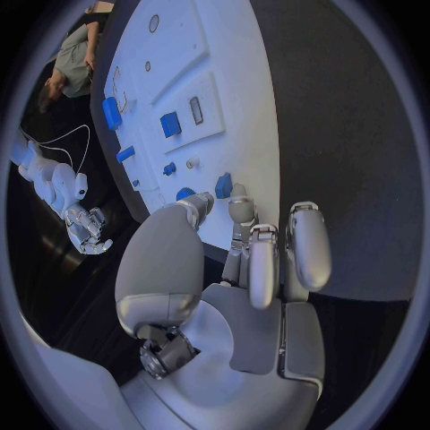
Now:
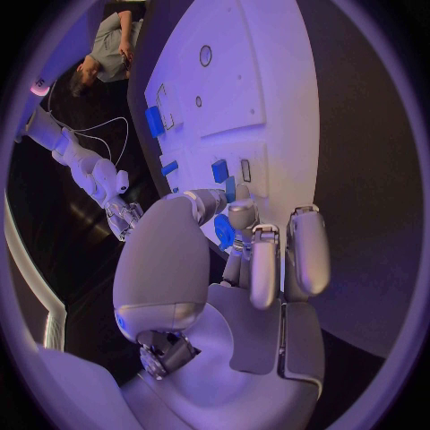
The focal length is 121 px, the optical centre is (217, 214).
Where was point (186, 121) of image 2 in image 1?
[139, 95]
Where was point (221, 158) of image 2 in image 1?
[171, 111]
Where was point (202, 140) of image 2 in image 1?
[153, 107]
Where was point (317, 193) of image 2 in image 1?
[280, 99]
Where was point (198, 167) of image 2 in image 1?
[152, 142]
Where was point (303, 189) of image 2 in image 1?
[262, 102]
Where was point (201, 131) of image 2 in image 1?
[151, 95]
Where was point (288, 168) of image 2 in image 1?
[241, 86]
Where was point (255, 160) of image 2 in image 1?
[204, 92]
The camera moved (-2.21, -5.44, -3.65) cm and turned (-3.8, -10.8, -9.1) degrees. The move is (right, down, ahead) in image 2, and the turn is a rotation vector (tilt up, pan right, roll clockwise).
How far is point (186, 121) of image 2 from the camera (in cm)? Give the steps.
In image 1: (139, 95)
Lens distortion: too large to triangulate
Estimated depth ~ 18.4 cm
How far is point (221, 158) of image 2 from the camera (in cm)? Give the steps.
In image 1: (171, 111)
Lens distortion: too large to triangulate
Estimated depth ~ 16.2 cm
